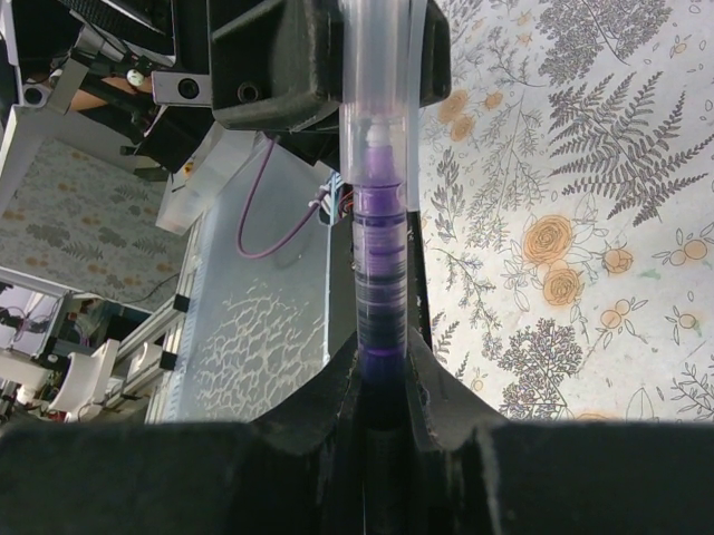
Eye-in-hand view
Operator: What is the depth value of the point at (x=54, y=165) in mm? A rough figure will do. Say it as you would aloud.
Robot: two thousand two hundred seventy-six millimetres
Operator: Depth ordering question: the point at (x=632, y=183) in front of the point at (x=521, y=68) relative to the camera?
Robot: yes
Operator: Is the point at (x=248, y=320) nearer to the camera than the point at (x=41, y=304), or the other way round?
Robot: the point at (x=248, y=320)
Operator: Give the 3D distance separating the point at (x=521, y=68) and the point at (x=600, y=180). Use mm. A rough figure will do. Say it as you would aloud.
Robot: one hundred sixty-six millimetres
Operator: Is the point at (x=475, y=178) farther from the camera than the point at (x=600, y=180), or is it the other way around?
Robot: the point at (x=475, y=178)
